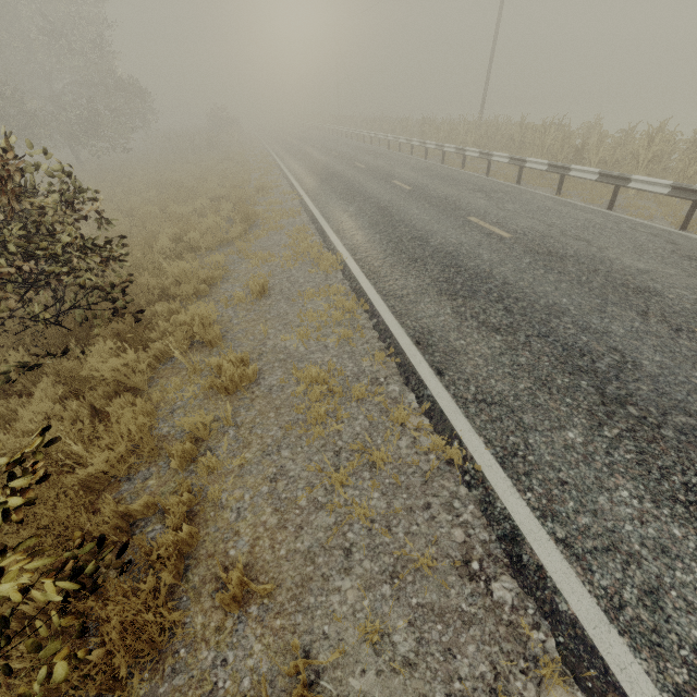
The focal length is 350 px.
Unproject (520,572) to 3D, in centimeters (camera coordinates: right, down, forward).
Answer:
(129, 168, 262)

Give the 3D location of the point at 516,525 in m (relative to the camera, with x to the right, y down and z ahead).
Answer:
(1.36, 1.43, 2.82)

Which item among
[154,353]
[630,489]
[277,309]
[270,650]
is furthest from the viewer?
[277,309]

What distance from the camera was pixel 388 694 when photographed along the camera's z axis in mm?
2174

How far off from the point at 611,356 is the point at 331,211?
8943mm

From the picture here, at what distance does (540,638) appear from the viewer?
7.59ft

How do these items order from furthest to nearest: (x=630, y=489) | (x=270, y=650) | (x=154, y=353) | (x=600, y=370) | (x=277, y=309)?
(x=277, y=309), (x=154, y=353), (x=600, y=370), (x=630, y=489), (x=270, y=650)

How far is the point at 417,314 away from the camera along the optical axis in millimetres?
5543

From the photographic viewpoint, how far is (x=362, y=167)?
17250 millimetres

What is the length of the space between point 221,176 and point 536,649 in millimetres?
19746

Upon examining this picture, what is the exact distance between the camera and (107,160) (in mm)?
30078

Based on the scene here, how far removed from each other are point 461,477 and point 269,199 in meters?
12.6

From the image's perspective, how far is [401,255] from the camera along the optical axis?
7539mm

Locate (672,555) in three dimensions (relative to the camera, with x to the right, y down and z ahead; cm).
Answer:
(233, 149, 250)

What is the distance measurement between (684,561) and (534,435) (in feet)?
4.28

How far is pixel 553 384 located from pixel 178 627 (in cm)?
418

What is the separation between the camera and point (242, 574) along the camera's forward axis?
2693mm

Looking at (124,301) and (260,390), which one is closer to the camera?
(260,390)

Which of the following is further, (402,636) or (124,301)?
(124,301)

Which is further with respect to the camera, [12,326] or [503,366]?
[12,326]

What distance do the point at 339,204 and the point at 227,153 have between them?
61.9 feet

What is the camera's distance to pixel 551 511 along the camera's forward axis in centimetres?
286

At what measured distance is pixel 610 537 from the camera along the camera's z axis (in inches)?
104
